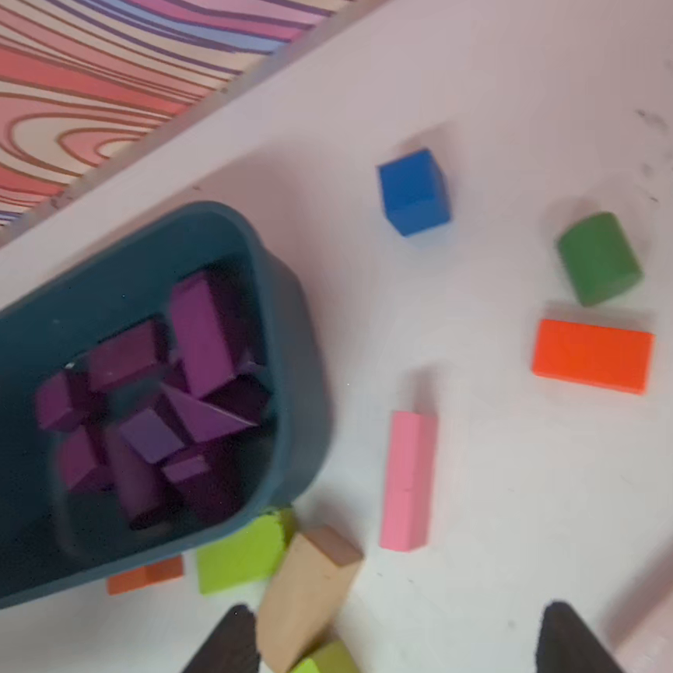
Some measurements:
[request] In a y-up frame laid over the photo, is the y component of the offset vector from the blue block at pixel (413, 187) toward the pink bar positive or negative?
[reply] Negative
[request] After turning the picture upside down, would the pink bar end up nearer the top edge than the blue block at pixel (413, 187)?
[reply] Yes
